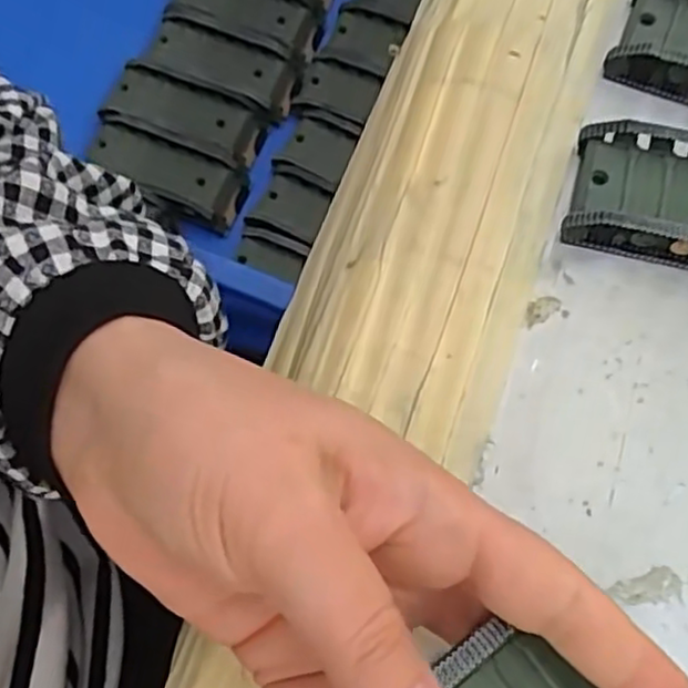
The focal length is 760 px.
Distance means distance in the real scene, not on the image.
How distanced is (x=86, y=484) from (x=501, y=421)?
0.434 ft

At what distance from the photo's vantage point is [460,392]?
0.809 ft

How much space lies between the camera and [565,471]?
0.24m

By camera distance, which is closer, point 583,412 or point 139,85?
point 583,412

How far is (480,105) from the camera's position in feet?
0.96

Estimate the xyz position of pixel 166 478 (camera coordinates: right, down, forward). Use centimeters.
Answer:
(-3.7, 2.8, 15.6)

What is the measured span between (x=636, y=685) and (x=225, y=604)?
0.10m

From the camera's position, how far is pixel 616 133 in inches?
11.04

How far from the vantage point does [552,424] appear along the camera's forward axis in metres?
0.25

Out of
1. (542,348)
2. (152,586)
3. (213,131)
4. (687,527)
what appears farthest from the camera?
(213,131)

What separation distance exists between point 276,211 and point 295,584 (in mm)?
361

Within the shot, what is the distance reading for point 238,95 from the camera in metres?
0.50

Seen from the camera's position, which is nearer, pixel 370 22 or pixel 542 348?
pixel 542 348

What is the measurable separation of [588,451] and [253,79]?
0.36 m

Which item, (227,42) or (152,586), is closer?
(152,586)

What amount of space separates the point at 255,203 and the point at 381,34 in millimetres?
143

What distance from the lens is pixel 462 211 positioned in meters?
0.27

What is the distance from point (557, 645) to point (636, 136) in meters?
0.18

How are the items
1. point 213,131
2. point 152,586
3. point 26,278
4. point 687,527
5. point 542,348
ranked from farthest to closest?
1. point 213,131
2. point 542,348
3. point 687,527
4. point 26,278
5. point 152,586

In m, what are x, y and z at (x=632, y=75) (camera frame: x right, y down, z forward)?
(0.108, -0.098, 0.303)

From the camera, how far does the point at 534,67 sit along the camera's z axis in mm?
304

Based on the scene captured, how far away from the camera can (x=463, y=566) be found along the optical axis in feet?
0.56

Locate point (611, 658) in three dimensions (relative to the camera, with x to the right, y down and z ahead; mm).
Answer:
(62, 73, 168)
